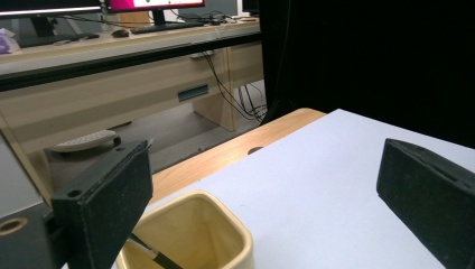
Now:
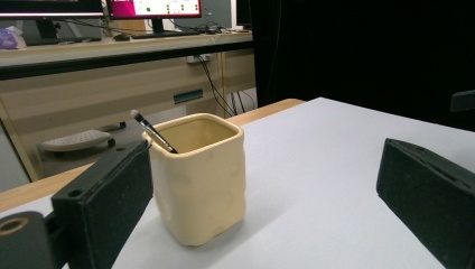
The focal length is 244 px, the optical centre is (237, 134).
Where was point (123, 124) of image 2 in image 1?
[129, 122]
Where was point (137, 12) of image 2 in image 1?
[136, 4]
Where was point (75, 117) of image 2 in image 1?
[76, 120]
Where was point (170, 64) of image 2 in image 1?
[173, 60]
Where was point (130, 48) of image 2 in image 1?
[130, 46]
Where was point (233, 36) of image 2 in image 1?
[239, 26]
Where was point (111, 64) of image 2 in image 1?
[108, 68]
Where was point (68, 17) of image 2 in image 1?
[64, 13]
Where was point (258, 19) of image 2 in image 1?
[265, 8]
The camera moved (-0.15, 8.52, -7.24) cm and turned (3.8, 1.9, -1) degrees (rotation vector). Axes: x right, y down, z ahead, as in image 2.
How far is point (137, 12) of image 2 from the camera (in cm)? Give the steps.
Match in image 1: (136, 4)
Lens distortion: small
Corrected for the turn = (136, 4) rotated by (-3.8, -1.9, 1) degrees = (132, 21)
Parallax in y = 21 - 12 = 9 px, too small to triangulate
Estimated depth: about 154.7 cm
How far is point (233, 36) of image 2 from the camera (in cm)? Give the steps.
Match in image 1: (239, 26)
Lens distortion: small
Corrected for the turn = (239, 26) rotated by (-3.8, -1.9, 1) degrees = (233, 45)
Parallax in y = 45 - 36 = 9 px, too small to triangulate
Estimated depth: about 165.1 cm
